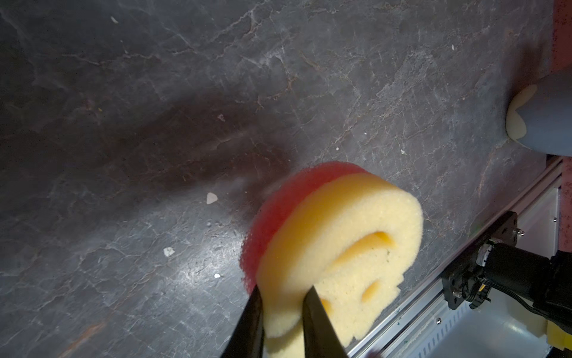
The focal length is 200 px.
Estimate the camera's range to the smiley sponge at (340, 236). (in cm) 8.1 cm
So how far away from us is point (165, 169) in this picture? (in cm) 14.5 cm
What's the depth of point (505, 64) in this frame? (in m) 0.298 m
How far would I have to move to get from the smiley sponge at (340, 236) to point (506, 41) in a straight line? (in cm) 42.0 cm
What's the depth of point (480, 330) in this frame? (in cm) 38.4 cm
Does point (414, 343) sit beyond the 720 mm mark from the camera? no
